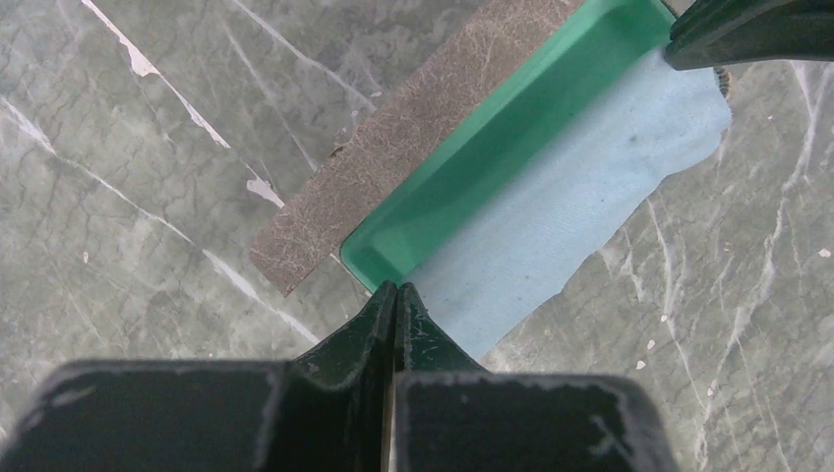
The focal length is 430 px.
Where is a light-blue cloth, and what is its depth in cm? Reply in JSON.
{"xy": [647, 132], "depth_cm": 14.9}
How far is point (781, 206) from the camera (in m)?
0.184
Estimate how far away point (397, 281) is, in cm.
18.6
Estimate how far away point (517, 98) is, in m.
0.180
